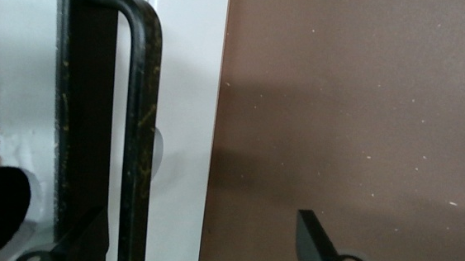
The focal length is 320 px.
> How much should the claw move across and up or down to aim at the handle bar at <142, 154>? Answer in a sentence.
Move 2.1cm to the left and 4.7cm up.
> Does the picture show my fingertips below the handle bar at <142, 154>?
Yes.
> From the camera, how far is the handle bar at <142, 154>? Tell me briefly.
Looks like 12.4cm.
